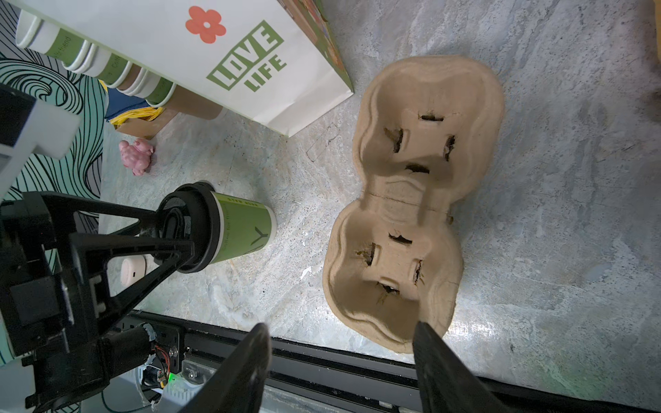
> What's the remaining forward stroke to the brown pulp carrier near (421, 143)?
About 6.1 in.
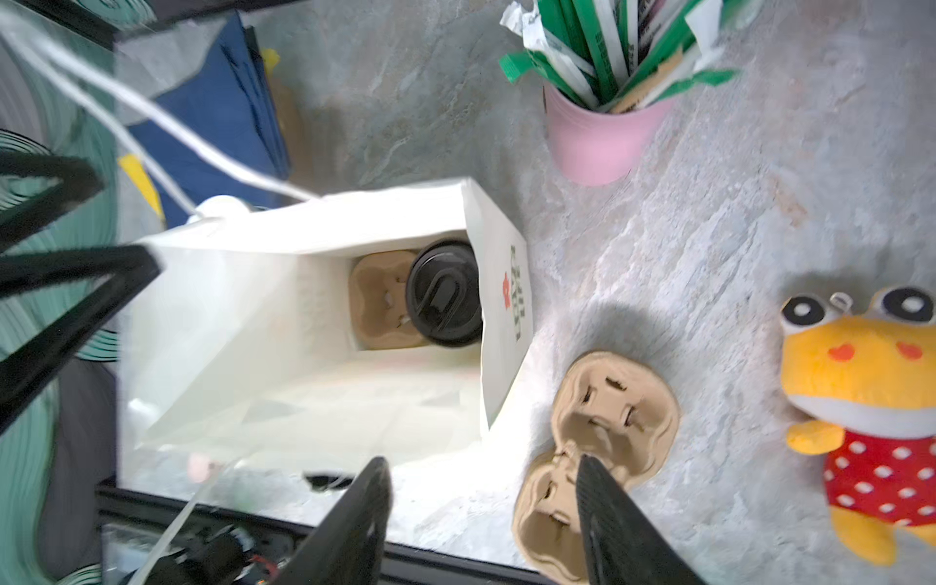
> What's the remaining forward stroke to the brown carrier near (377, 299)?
About 11.4 in.
